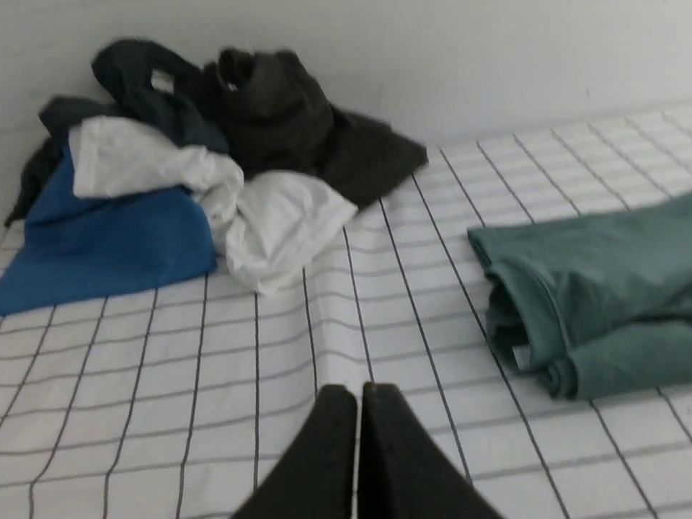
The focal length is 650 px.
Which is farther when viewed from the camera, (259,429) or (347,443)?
(259,429)

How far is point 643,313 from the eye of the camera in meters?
0.463

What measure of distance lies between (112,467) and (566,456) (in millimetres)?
292

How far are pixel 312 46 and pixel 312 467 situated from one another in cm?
72.6

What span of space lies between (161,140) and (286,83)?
5.60 inches

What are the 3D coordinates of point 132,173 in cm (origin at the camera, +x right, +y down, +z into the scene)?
(-20.1, -8.1, 61.6)

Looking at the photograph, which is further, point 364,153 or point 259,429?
point 364,153

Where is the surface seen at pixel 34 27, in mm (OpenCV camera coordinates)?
(-327, -244, 691)

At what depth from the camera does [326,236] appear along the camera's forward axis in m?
0.626

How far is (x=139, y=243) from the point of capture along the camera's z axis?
62.0 centimetres

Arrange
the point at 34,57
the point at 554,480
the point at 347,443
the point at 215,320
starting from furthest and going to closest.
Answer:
the point at 34,57, the point at 215,320, the point at 554,480, the point at 347,443

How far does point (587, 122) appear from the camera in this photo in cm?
80.9

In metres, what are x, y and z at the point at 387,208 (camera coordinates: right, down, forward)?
(0.043, -0.052, 0.670)

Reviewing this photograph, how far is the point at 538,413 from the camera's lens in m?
0.433

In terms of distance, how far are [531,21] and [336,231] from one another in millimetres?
373

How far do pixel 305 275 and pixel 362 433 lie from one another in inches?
19.24

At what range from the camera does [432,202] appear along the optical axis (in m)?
0.673

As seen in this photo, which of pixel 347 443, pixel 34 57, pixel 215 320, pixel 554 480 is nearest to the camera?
pixel 347 443

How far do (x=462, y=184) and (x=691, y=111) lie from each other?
1.097 feet

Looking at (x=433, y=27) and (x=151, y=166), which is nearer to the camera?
(x=151, y=166)

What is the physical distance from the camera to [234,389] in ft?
1.571

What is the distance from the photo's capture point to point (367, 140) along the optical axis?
0.721 m

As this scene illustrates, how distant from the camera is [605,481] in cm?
38.7
